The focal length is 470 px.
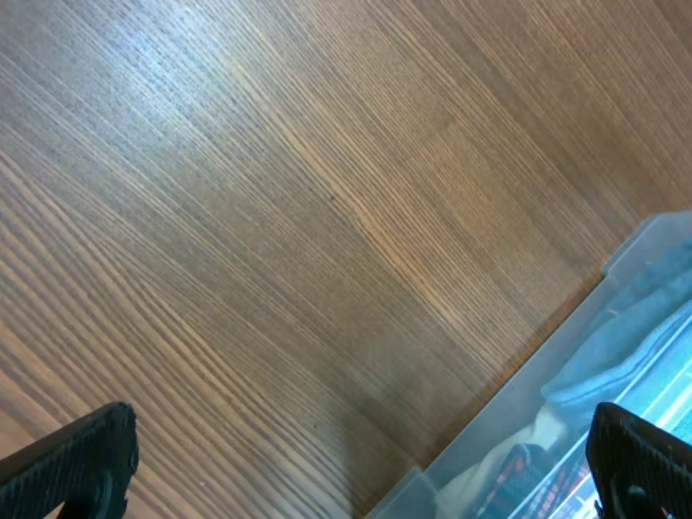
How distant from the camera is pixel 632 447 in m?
0.08

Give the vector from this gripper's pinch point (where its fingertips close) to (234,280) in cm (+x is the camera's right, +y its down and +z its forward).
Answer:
(-7.4, -2.1, 20.7)

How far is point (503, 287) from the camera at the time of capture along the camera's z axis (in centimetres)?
33.7

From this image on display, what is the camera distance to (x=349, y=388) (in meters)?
0.32

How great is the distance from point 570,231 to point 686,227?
0.07m

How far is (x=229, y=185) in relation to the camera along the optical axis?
11.66 inches

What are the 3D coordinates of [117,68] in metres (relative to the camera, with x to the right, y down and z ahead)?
(-0.133, -0.112, 0.278)

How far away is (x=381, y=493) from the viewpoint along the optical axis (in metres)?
0.34

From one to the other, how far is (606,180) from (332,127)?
212 mm

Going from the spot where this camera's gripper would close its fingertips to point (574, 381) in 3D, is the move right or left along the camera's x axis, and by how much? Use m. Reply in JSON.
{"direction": "right", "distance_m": 0.140}

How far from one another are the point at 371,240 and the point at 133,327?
0.16 m

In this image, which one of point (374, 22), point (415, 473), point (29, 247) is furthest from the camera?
point (415, 473)

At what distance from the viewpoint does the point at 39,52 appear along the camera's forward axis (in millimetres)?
270

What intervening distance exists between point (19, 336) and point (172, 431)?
0.11 m

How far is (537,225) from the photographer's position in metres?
0.34

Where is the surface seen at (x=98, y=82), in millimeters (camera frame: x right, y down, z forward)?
(-143, -103, 277)

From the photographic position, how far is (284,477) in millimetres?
322

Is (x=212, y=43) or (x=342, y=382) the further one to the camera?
(x=342, y=382)

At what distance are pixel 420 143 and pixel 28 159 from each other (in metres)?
0.24

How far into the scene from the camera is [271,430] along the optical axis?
31.7cm

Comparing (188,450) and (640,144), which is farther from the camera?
(640,144)

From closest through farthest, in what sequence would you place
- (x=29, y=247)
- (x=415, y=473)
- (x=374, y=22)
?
(x=29, y=247), (x=374, y=22), (x=415, y=473)

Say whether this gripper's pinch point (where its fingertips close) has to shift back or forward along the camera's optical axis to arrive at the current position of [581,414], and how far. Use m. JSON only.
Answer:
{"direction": "forward", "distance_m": 0.160}

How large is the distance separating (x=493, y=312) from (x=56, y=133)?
303mm

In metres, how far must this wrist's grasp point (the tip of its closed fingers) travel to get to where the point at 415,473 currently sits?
0.28

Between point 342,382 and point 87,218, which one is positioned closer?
point 87,218

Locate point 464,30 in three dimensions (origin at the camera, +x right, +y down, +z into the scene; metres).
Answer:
(0.081, -0.155, 0.313)
